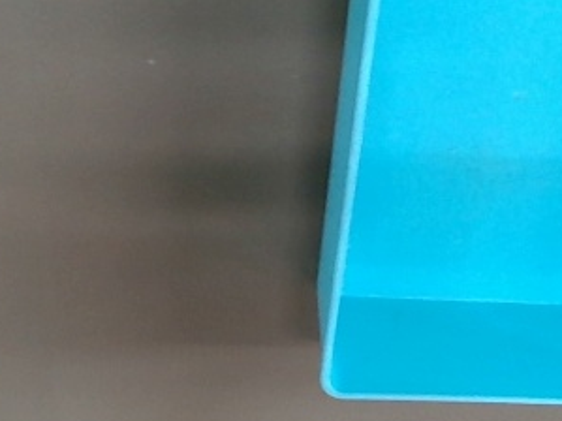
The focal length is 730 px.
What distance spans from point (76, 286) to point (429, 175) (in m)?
0.252

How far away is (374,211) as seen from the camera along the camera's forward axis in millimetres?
493

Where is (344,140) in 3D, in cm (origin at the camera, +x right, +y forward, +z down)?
(3.4, 40.5, -3.9)

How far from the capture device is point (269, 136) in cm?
46.5

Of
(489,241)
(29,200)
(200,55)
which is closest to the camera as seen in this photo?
(200,55)

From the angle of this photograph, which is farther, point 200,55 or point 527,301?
point 527,301

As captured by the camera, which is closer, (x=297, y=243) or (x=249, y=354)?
(x=297, y=243)

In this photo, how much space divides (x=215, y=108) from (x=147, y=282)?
5.32 inches

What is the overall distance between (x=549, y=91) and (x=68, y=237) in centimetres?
32.4

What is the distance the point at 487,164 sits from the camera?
48.5 centimetres

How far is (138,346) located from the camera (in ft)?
1.722

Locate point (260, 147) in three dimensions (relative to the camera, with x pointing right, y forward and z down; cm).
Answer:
(-1.4, 46.8, -4.0)

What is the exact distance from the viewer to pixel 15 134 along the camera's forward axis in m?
0.451

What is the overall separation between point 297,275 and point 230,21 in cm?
18.0

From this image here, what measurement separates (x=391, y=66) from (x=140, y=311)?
23.9 cm

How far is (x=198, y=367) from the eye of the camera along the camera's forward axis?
0.537 m

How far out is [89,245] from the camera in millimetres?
488

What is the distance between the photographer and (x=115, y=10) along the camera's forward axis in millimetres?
424

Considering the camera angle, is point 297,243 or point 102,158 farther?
point 297,243

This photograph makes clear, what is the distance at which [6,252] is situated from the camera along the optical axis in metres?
0.485

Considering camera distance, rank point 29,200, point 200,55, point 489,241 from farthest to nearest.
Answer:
1. point 489,241
2. point 29,200
3. point 200,55

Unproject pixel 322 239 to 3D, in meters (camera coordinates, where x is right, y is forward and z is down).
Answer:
(0.026, 0.486, 0.019)

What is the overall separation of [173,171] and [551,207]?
0.252 meters
